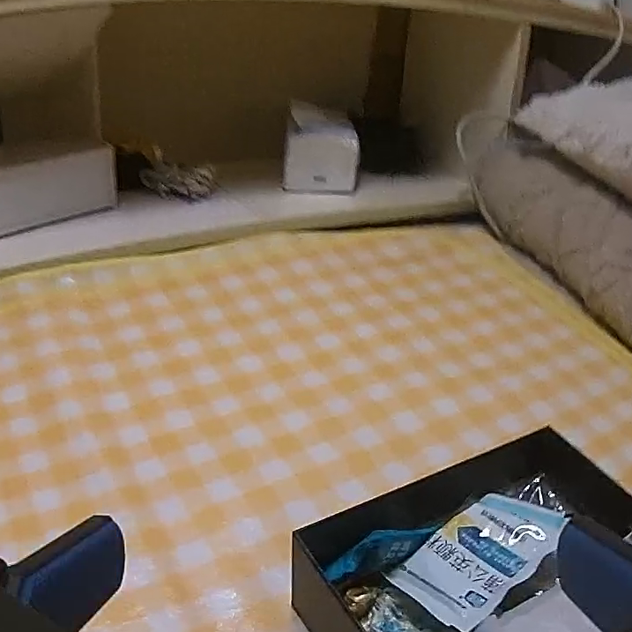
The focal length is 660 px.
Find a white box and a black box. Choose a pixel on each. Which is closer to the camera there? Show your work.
White box: at (320, 149), depth: about 78.2 cm
Black box: at (422, 503), depth: about 39.3 cm
Depths: 39.3 < 78.2
Closer to the camera: black box
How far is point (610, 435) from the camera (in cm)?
53.7
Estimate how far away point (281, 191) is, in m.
0.807
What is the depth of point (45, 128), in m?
0.739
